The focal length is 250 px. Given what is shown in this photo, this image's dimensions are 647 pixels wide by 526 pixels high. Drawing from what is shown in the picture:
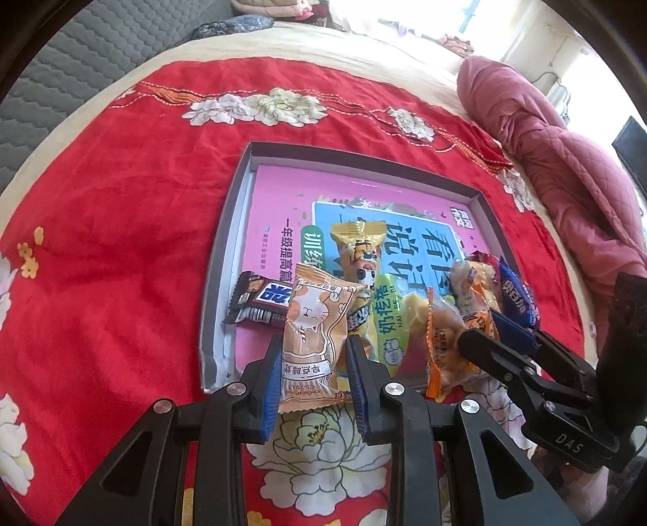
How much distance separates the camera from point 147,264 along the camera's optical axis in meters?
0.17

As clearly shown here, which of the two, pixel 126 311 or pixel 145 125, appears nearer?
pixel 126 311

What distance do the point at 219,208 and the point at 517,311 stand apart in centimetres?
27.9

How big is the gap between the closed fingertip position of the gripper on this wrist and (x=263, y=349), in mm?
45

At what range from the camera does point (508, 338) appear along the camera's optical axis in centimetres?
14.7

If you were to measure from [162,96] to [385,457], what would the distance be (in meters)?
0.54

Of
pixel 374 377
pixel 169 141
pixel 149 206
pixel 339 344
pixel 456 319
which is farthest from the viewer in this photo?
pixel 169 141

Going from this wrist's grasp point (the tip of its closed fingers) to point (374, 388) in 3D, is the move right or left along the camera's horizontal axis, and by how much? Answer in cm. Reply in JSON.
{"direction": "right", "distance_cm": 2.0}

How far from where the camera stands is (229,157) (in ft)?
0.78

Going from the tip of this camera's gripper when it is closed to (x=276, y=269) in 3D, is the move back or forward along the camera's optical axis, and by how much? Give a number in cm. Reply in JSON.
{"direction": "forward", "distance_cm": 5.7}

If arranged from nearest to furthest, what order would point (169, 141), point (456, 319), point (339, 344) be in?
1. point (339, 344)
2. point (456, 319)
3. point (169, 141)

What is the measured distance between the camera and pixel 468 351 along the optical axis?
124 mm

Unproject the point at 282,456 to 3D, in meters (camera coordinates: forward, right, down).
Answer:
(0.124, -0.023, 0.111)

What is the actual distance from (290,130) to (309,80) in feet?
0.67

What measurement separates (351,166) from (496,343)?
220 millimetres

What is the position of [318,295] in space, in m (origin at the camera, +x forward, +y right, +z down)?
(0.120, 0.000, 0.009)

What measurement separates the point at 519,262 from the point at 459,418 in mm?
322

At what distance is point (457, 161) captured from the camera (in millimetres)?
342

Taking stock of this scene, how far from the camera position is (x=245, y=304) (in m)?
0.15

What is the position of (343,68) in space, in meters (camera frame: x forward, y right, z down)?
(0.479, 0.066, -0.543)

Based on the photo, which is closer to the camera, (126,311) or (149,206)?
(126,311)

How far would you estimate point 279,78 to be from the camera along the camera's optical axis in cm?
34.7

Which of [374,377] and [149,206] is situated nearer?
[374,377]

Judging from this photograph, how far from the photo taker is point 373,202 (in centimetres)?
24.8

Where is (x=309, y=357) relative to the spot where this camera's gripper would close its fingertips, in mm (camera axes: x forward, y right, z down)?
(-25, -4, 1)

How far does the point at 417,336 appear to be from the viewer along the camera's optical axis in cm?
14.7

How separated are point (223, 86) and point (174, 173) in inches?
9.87
